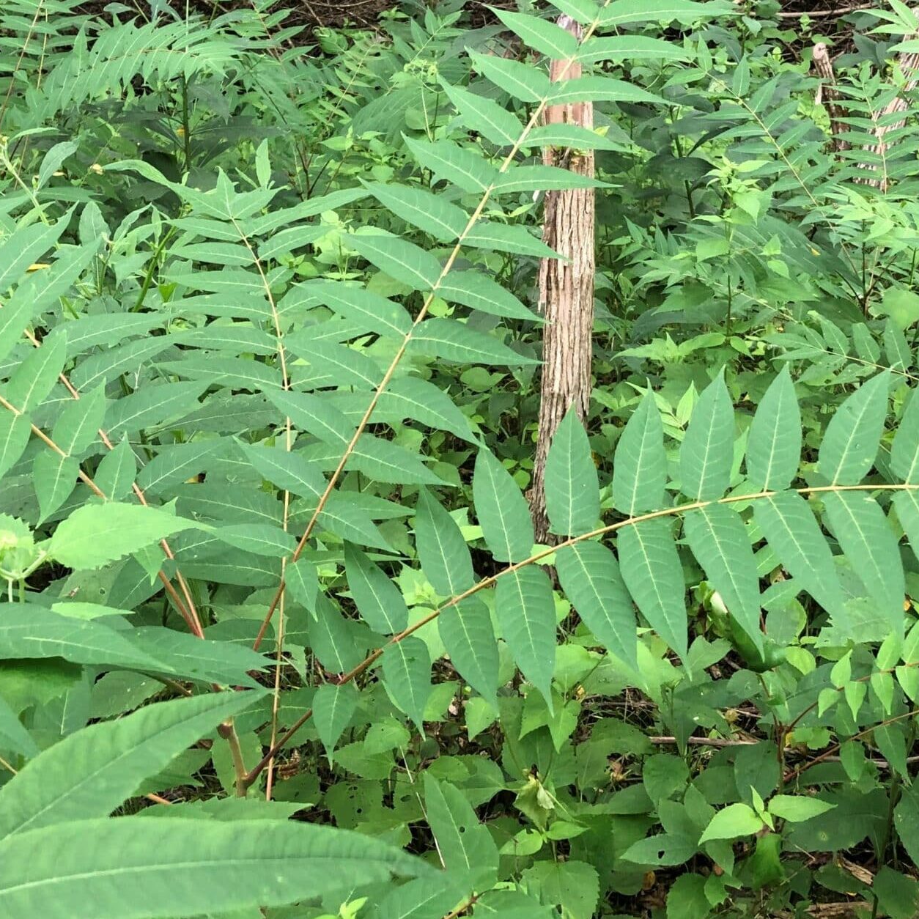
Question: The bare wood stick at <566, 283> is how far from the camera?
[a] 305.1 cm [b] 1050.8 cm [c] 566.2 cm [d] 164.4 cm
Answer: [d]

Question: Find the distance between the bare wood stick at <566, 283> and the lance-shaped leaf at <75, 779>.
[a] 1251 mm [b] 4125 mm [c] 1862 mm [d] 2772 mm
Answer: [a]

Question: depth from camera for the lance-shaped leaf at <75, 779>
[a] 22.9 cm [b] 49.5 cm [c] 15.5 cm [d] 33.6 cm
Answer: [b]

